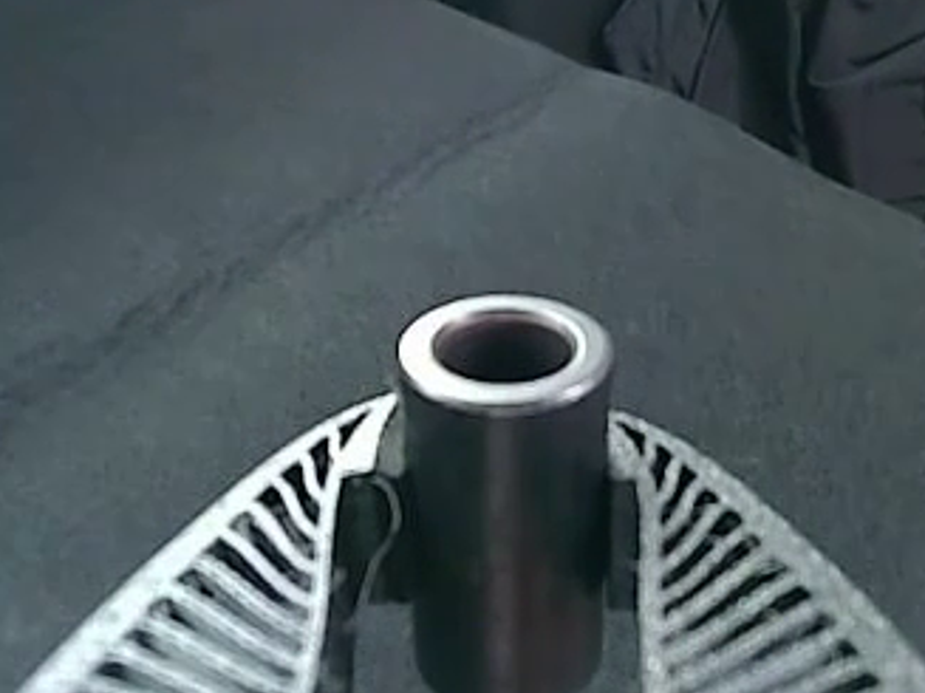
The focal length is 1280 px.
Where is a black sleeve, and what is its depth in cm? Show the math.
Location: (504, 555)
Opposite edges: (403, 504), (609, 504)
Span in pixels = 609 - 403 = 206 px
Physical span ≈ 2.0 cm
Distance = focal length · physical span / span in pixels = 1280 · 2.0 / 206 = 12.4 cm
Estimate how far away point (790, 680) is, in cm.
9.3
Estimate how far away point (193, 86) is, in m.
0.47
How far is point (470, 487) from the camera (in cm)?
11.5
